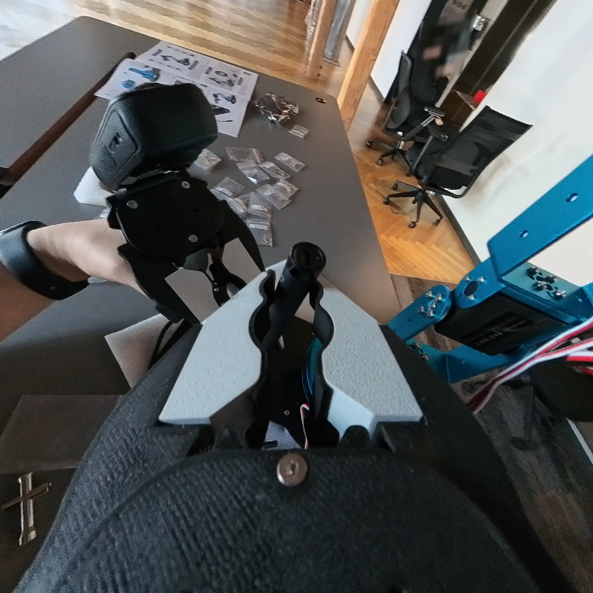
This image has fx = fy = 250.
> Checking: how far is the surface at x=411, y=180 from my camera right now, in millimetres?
approximately 3105 mm
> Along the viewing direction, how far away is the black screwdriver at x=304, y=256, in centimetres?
approximately 11.4 cm
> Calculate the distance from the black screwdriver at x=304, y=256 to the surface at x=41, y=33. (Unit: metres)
approximately 4.195 m
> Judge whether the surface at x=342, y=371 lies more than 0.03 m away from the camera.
yes
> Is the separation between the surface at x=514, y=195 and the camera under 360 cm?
yes
